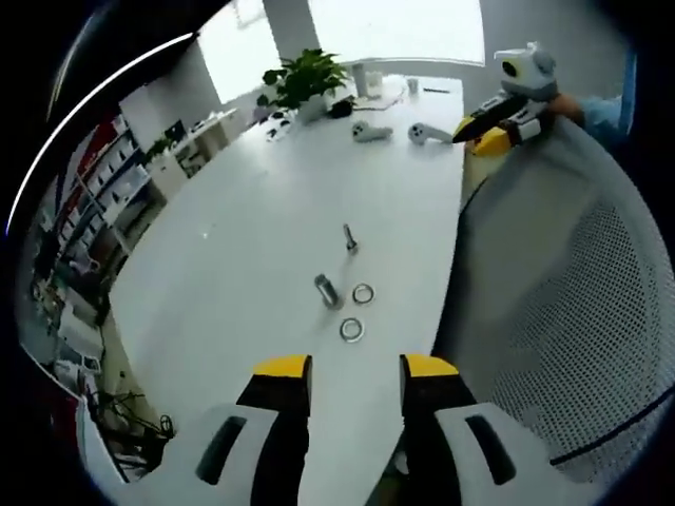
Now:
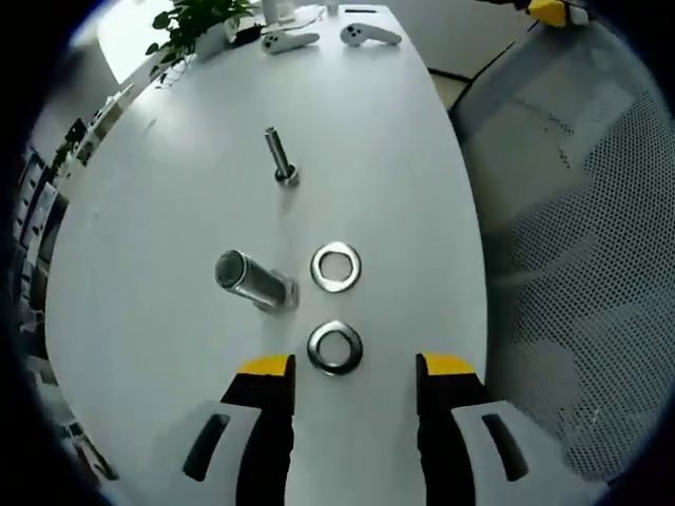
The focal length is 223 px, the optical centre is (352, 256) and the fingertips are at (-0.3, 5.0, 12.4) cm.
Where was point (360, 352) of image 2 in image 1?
[362, 333]
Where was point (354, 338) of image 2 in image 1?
[363, 327]
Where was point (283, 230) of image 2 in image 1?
[343, 272]
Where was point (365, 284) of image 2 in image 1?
[377, 303]
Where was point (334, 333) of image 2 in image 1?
[354, 323]
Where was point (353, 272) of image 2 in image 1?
[373, 297]
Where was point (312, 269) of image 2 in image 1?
[353, 292]
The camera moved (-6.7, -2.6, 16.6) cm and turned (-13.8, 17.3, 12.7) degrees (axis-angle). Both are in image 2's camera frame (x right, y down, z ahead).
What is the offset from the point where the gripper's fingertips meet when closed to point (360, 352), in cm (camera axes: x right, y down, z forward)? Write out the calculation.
In image 1: (362, 333)
Lens distortion: small
Without the rotation = (362, 333) rotated by (13.8, -17.3, -12.7) degrees = (305, 281)
Shift in y = 281 - 352 = -71 px
Pixels from centre = 281 - 256 = 25 px
Depth = (focal length * move down - pixels from centre * move ahead) / shift = (223 * (-2.6) - 25 * 16.6) / (-71) = (-579.8 - 415) / (-71) = -994.8 / (-71) = 14.0 cm
Right of the camera: about 0.5 cm
Down from the camera: about 6.4 cm
Offset = (right, down, depth) - fingertips = (0.5, 6.4, 14.0) - (-0.3, 5.0, 12.4) = (0.8, 1.4, 1.6) cm
Between the fingers? no
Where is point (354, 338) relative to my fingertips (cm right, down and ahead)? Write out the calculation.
In image 1: (363, 327)
Lens distortion: small
Without the rotation = (363, 327) rotated by (13.8, -17.3, -12.7) degrees = (305, 275)
Shift in y = 275 - 338 = -63 px
Pixels from centre = 275 - 256 = 19 px
Depth = (focal length * move down - pixels from centre * move ahead) / shift = (223 * (-2.6) - 19 * 16.6) / (-63) = (-579.8 - 315.4) / (-63) = -895.2 / (-63) = 14.2 cm
Right of the camera: about 0.2 cm
Down from the camera: about 5.5 cm
Offset = (right, down, depth) - fingertips = (0.2, 5.5, 14.2) - (-0.3, 5.0, 12.4) = (0.5, 0.5, 1.8) cm
Between the fingers? no
